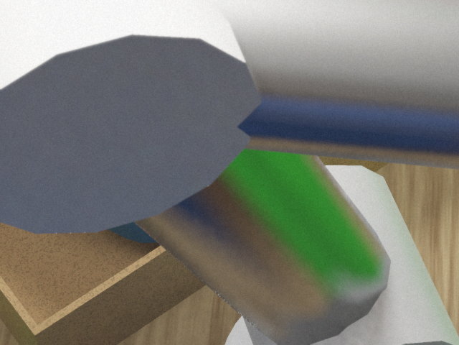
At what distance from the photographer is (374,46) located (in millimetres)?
443

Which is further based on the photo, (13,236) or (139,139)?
(13,236)

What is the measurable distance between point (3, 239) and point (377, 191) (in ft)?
0.984

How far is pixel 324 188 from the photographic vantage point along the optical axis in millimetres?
594

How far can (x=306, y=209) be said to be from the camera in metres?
0.575

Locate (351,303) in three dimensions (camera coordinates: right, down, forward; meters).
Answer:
(0.061, 0.066, 0.645)

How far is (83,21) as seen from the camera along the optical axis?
40.1 cm

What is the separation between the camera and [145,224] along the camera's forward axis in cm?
54.1

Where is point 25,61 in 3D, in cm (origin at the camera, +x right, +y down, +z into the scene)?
(-6.3, -3.4, 39.8)

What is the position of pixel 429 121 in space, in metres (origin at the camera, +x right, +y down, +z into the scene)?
(0.071, -0.018, 0.456)

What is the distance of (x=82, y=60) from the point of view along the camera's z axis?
0.400 meters

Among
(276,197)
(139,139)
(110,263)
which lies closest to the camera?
(139,139)

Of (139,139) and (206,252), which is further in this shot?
(206,252)

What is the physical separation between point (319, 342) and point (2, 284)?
0.230 meters

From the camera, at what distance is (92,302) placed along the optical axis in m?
0.793

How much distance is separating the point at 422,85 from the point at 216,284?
0.187m

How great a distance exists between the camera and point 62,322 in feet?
2.576

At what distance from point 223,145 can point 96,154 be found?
48 mm

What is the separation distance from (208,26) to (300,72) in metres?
0.041

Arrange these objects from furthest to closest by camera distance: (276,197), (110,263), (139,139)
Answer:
(110,263) → (276,197) → (139,139)

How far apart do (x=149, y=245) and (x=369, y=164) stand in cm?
16.6

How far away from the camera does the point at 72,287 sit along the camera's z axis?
0.875 m
